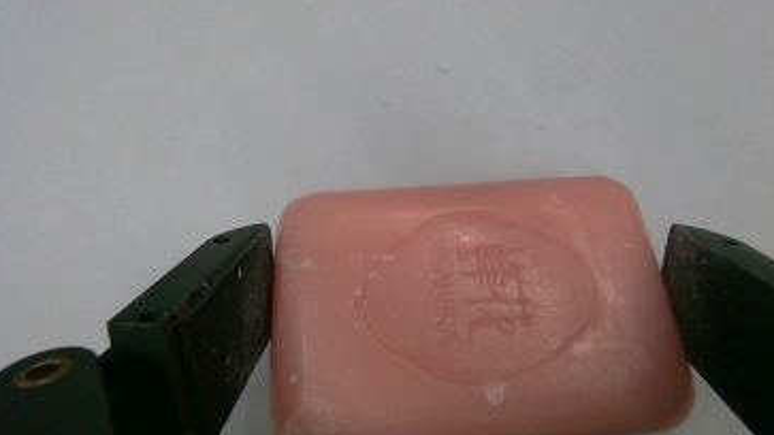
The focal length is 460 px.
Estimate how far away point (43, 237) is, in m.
0.120
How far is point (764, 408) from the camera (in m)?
0.070
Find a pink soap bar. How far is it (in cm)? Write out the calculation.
Pixel: (476, 335)
Endpoints: (273, 333), (669, 304)
Size in pixels = √((669 − 273)² + (333 − 304)²) = 397 px
True size ≈ 6.9 cm
Depth = focal length × true size / size in pixels = 460 × 6.9 / 397 = 8.0 cm
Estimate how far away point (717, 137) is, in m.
0.140
